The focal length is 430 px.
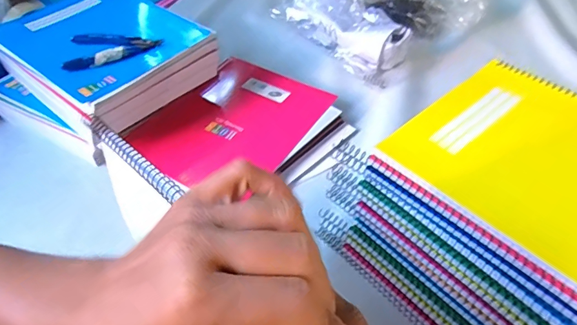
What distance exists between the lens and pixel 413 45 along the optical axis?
717 mm

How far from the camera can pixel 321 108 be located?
1.960 ft

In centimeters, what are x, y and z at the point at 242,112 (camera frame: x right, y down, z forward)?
(-6.7, -7.3, 61.2)

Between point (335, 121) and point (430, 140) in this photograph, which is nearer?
point (430, 140)

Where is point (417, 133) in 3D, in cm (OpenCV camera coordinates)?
(11.5, -2.6, 38.5)

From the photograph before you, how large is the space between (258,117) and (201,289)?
0.47 meters

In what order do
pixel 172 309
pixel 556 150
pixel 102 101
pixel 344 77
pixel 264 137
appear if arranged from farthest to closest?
pixel 344 77, pixel 264 137, pixel 102 101, pixel 556 150, pixel 172 309

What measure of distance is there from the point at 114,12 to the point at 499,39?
0.64 m

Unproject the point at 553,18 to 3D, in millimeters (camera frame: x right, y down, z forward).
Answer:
(481, -262, 786)

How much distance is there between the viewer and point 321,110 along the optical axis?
59.6 cm

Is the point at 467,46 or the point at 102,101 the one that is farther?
the point at 467,46

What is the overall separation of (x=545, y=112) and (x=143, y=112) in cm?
44.2

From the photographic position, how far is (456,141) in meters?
0.38

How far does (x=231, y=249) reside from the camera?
161 millimetres

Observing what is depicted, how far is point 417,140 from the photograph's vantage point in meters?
0.38

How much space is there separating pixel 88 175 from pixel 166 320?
0.47 m

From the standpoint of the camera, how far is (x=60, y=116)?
1.826 ft

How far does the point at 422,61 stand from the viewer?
699mm

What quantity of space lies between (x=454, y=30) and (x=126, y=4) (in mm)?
547

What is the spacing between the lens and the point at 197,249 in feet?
0.51

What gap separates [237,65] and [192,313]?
1.886ft

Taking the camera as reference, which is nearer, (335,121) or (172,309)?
(172,309)

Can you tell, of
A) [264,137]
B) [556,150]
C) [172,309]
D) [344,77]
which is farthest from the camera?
[344,77]
